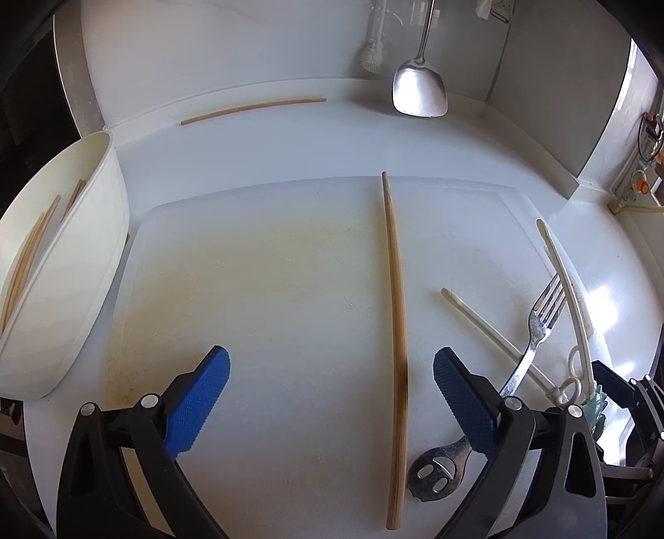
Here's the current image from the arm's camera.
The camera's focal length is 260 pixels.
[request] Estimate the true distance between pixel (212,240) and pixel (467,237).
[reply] Estimated: 18.4cm.
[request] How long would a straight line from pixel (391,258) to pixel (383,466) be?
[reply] About 11.8cm.
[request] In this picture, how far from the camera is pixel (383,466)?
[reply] I'd say 9.2cm.
